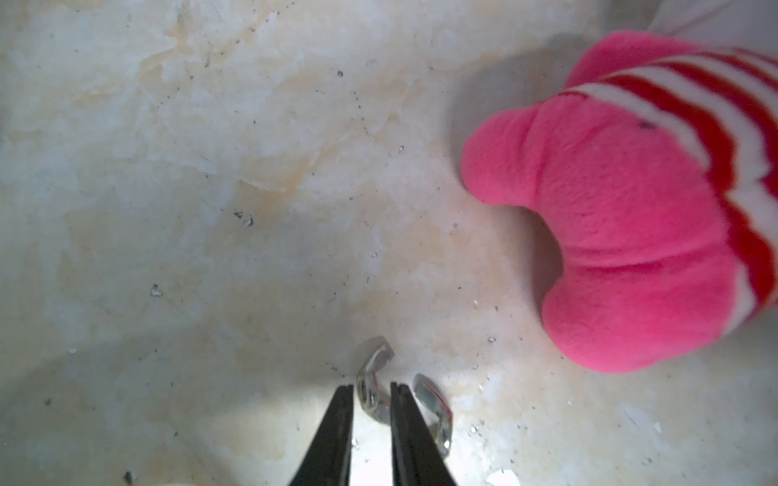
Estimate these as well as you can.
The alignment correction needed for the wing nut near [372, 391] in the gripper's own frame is 0.003 m to the left and 0.025 m down.
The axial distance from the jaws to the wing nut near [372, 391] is 0.020 m.
